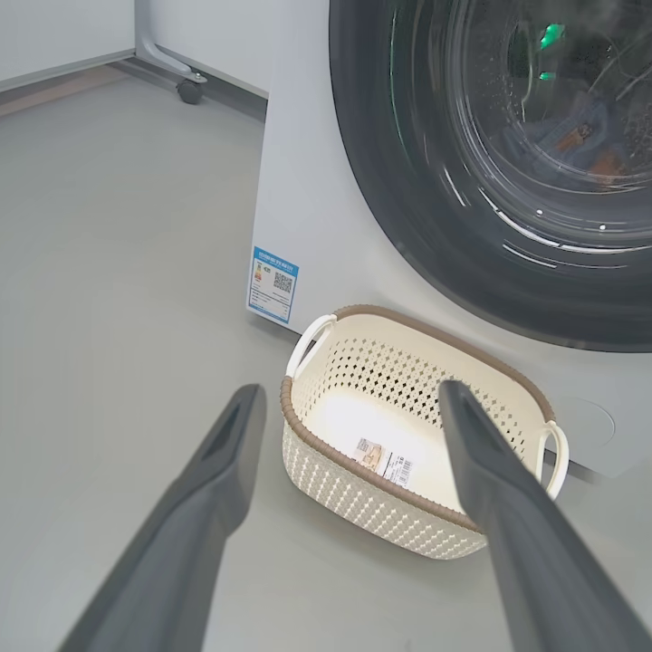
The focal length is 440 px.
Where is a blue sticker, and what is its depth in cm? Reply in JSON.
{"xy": [274, 273], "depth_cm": 54.5}
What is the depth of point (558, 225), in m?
0.411
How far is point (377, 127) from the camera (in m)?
0.376
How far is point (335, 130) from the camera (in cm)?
41.2
